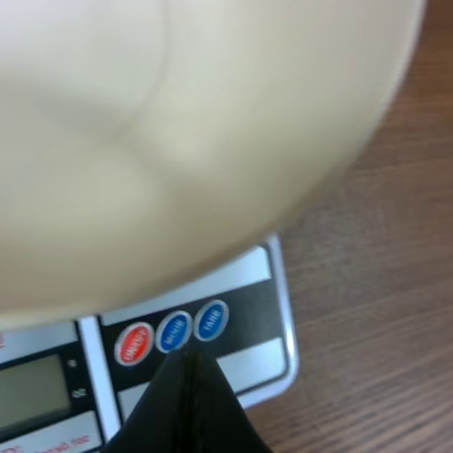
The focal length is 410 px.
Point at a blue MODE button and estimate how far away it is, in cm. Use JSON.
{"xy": [213, 315], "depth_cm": 14.8}
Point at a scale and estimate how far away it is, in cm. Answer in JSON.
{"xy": [32, 390], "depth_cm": 12.7}
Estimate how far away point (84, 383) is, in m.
0.133
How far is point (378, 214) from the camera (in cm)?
20.1
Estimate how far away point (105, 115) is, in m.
0.122
